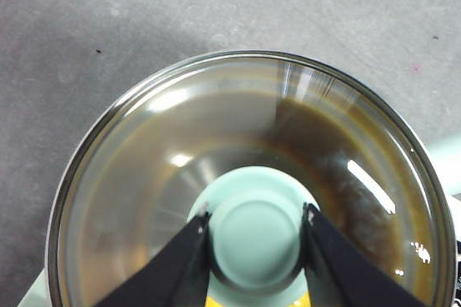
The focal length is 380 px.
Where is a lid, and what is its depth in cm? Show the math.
Location: (213, 115)
Opposite edges: (60, 187), (438, 183)
Size in pixels = √((438 - 60)² + (187 - 183)²) = 378 px
True size ≈ 15.6 cm
Depth = focal length · true size / size in pixels = 380 · 15.6 / 378 = 15.7 cm
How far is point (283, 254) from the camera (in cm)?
11.1
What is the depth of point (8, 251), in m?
0.28
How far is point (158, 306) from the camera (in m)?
0.07
